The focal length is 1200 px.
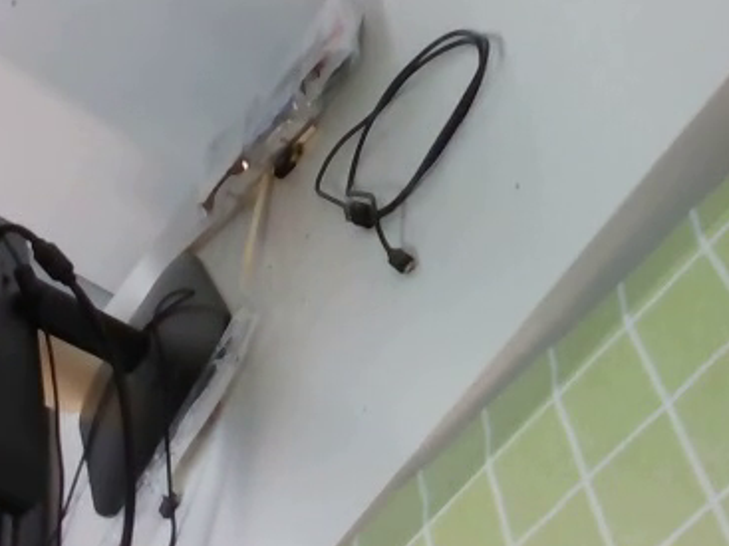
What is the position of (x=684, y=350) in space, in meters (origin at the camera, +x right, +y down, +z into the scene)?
(0.112, 0.027, 0.416)

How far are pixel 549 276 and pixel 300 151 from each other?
1.431ft

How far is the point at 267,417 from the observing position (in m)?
0.707

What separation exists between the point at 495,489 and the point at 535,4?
334 mm

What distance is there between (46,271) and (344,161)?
236 mm

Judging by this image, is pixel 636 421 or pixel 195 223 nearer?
pixel 636 421

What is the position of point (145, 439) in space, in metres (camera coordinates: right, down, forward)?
(-0.154, 0.118, 0.861)

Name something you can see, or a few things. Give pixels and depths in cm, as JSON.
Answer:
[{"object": "cloth", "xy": [610, 527], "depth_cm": 39.9}]

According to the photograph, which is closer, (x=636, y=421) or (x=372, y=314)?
(x=636, y=421)

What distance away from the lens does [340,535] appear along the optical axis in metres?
0.557

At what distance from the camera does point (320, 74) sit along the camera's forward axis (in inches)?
37.13

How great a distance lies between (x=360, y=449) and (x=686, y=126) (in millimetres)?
220

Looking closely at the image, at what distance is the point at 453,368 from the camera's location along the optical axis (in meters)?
0.552

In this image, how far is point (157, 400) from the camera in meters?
0.884

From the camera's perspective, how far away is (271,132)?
962 millimetres

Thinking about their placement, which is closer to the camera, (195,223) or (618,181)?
(618,181)

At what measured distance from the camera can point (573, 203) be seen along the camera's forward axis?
541 mm

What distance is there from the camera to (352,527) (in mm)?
554
